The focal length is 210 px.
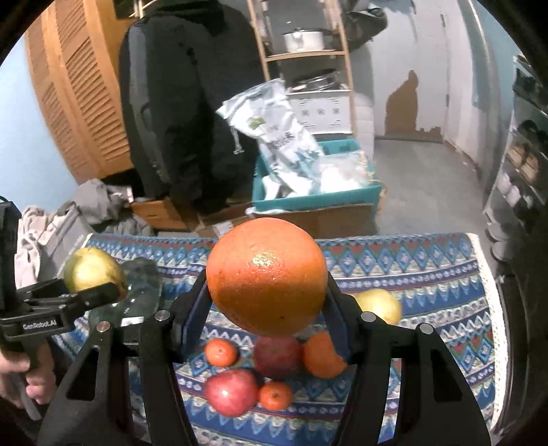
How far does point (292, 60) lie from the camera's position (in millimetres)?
741

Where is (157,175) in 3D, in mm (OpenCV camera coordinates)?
(-399, -172, 696)

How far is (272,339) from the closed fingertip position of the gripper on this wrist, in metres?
0.162

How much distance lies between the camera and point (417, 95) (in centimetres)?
104.7

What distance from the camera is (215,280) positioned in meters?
0.093

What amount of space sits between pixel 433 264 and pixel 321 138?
58.5 cm

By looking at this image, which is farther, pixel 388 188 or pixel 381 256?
pixel 388 188

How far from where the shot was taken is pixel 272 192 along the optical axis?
61.8cm

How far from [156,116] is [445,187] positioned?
1.435 metres

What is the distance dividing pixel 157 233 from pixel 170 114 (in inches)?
30.59

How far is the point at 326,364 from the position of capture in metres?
0.206

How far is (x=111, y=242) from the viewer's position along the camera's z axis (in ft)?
1.756

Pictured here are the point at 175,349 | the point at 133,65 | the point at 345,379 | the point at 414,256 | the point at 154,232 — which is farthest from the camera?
the point at 154,232

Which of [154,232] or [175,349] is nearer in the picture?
[175,349]

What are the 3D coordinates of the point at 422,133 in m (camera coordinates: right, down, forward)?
(1.267, -0.712, 1.241)

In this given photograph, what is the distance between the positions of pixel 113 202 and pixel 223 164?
620 mm

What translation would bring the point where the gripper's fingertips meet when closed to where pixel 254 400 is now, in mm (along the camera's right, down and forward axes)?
(-14, 186, 65)

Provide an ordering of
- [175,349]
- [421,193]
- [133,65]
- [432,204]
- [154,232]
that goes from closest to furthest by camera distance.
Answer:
[175,349] → [133,65] → [432,204] → [421,193] → [154,232]

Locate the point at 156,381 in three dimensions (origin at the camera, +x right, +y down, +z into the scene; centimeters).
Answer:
(-3.2, 4.6, 4.2)

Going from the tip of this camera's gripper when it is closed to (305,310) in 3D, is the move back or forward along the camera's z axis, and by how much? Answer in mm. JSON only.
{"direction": "back", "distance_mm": 40}

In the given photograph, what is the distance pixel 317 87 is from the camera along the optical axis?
0.681 m

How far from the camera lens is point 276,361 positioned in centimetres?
22.2

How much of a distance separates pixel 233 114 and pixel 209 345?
517mm

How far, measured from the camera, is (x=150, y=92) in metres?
0.479

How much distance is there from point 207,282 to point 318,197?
461 millimetres

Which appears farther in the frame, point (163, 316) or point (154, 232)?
point (154, 232)

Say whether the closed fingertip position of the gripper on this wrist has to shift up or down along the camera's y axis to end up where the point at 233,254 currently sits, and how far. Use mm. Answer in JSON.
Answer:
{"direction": "up", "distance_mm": 22}
